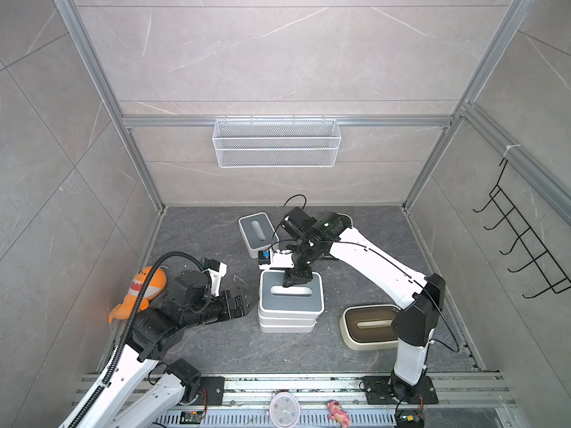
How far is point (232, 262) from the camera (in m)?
1.035
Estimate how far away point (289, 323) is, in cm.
81.5
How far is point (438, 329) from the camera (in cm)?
86.8
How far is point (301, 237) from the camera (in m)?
0.602
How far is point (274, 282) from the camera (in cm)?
75.1
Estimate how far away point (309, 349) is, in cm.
82.6
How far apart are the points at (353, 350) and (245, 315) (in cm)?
44.6
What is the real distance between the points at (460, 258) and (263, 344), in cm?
78.3
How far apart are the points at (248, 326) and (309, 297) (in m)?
0.267
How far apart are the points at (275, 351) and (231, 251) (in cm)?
42.5
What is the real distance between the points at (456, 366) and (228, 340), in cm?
71.0
